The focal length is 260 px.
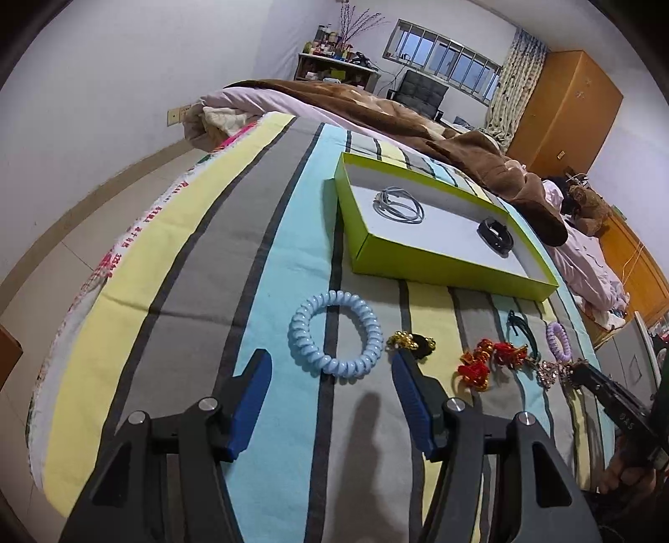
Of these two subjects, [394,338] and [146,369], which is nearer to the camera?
[146,369]

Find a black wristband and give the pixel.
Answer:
(495, 233)

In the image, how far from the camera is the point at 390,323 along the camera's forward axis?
0.163 meters

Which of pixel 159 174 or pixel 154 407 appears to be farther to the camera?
pixel 159 174

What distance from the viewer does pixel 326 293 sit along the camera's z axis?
6.31 inches

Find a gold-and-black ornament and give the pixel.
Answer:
[412,344]

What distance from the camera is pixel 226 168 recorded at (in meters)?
0.225

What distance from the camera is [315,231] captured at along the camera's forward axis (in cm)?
19.8

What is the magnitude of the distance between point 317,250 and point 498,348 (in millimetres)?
157

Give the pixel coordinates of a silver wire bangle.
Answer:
[397, 205]

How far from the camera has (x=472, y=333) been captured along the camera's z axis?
7.04 inches

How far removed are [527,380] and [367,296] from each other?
0.528ft

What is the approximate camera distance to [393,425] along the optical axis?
11.9cm

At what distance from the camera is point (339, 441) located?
0.107 metres

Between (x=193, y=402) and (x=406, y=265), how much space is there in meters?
0.156

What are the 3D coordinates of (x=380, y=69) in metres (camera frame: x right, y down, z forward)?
(0.512, -2.226, 1.885)

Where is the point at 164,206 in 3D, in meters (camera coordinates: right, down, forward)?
(-0.133, -0.065, 0.168)

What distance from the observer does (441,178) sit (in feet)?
1.284

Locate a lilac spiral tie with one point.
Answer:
(558, 341)

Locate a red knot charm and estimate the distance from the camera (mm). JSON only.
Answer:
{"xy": [485, 361], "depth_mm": 149}

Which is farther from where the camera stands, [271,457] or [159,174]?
[159,174]

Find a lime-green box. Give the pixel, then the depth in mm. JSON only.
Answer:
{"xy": [443, 260], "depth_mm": 173}
